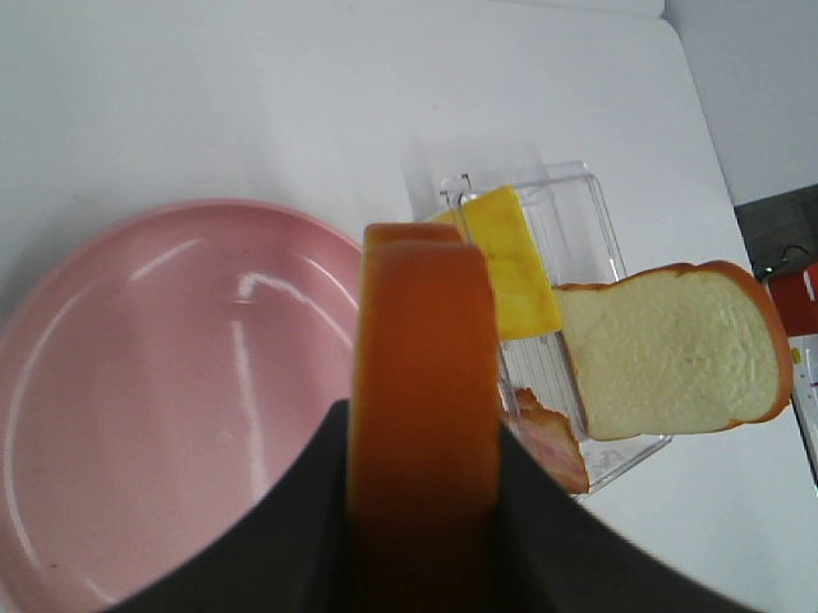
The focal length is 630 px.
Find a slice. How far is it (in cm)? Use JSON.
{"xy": [680, 350], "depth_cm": 38.1}
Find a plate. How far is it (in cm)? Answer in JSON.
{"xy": [177, 360], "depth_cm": 28.5}
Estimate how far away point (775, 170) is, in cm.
61.0
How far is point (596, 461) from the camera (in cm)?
41.8
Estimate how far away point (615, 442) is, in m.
0.43
